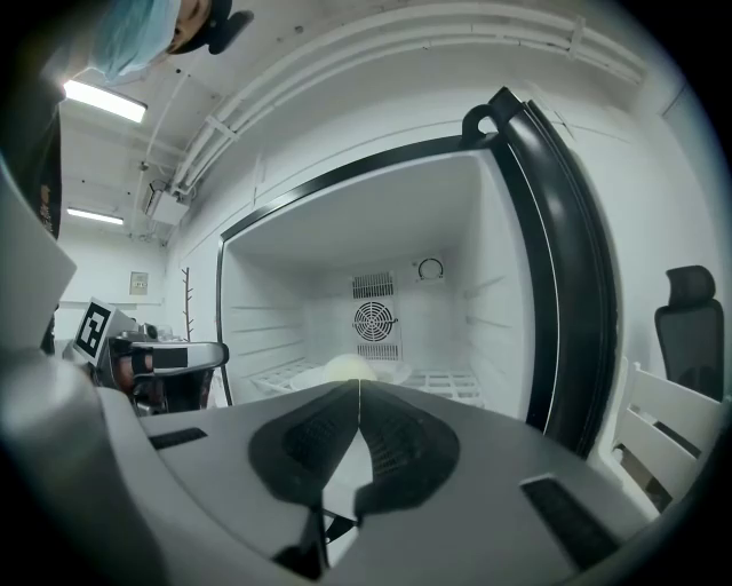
the round fan grille at (374, 322) camera range = 34 cm
the point at (206, 254) depth value = 165 cm
camera-to-point at (280, 175) distance = 118 cm
distance camera to the point at (301, 337) = 39 cm
